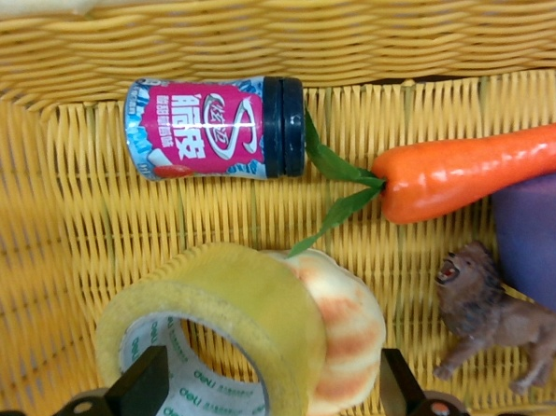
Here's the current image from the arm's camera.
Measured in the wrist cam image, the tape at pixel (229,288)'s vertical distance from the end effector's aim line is 3.2 cm up.
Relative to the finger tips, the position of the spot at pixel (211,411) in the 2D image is lower.
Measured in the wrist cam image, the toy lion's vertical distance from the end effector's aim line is 0.4 cm up.
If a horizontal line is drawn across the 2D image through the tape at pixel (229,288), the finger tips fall below it.
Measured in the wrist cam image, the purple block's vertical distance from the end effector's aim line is 6.4 cm up.
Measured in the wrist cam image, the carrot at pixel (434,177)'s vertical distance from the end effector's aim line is 8.1 cm up.
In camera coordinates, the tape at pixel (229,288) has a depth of 15.9 cm.
